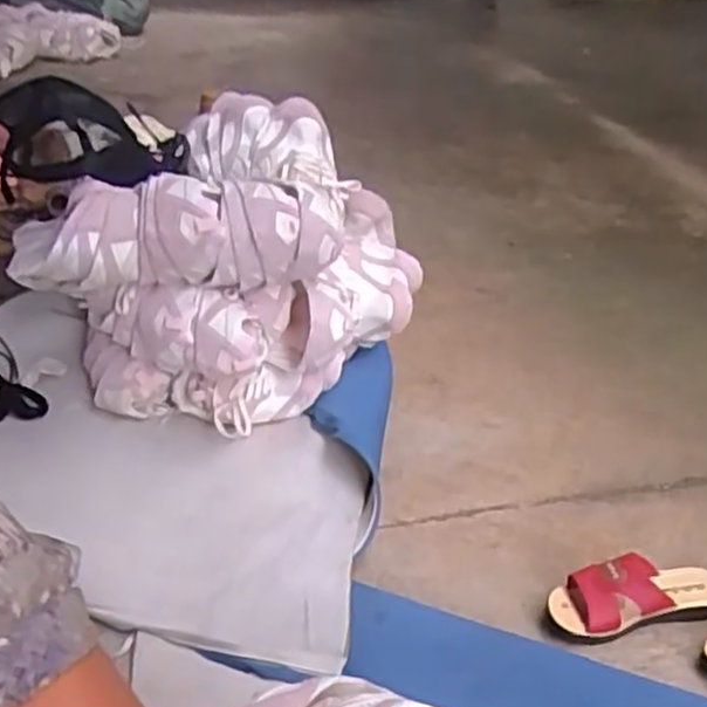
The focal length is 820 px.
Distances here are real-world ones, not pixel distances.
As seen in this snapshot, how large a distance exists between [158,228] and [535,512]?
642 millimetres

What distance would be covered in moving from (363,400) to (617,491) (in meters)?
0.425

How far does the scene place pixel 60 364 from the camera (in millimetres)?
1365

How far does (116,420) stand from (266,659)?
531 millimetres

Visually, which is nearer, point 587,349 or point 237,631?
point 237,631

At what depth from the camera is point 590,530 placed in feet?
3.635

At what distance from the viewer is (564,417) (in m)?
1.321

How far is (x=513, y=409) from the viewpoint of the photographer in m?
1.347

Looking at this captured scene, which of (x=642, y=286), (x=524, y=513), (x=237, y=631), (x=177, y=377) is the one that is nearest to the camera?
(x=237, y=631)

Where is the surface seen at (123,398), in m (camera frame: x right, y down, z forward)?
(-0.348, 0.072, 1.259)

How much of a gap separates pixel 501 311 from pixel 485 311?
0.119 ft

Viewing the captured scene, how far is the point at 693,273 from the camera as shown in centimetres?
178.3

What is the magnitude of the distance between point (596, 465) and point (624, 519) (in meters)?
0.108

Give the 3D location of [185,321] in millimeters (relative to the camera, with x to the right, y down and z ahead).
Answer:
(-229, -40, 1146)

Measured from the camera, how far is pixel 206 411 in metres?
1.256

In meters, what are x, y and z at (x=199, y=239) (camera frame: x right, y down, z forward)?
(-0.200, -0.145, 1.104)

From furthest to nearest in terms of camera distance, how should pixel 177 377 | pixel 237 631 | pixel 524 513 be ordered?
pixel 177 377, pixel 524 513, pixel 237 631

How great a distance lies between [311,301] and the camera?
118.9 centimetres

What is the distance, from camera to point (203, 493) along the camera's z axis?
114.3 cm

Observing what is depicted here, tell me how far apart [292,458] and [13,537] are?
90.8 centimetres

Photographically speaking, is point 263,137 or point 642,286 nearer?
point 263,137

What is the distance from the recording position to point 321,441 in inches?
47.81

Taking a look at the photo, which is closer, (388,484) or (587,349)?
(388,484)
